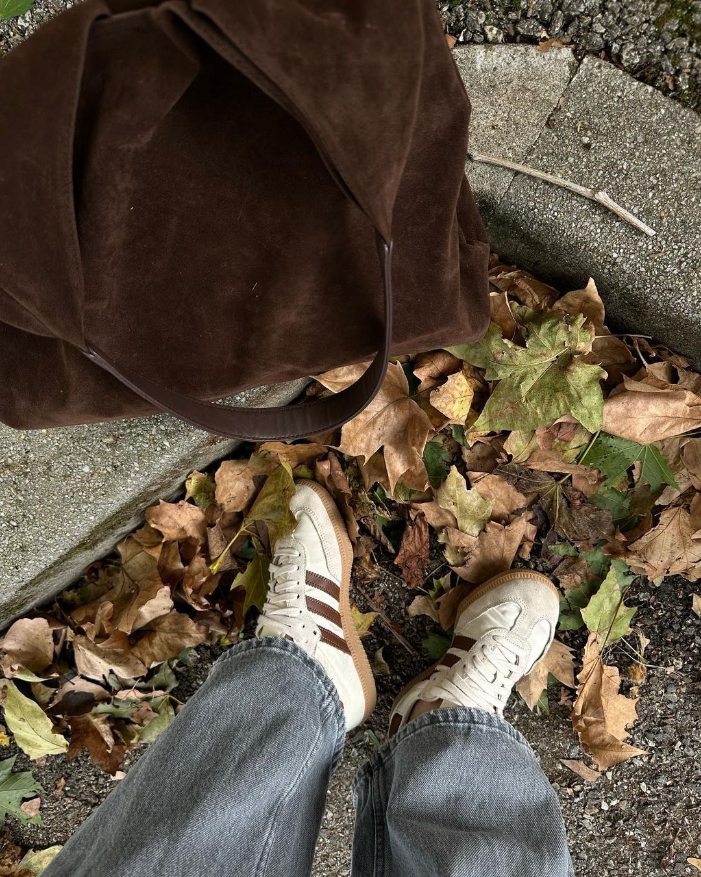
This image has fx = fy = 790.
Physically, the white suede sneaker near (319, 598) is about 0.26 m in length.
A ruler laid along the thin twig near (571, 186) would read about 0.18 m.
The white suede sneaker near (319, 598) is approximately 0.09 m in width.
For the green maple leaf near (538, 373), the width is 0.14 m.
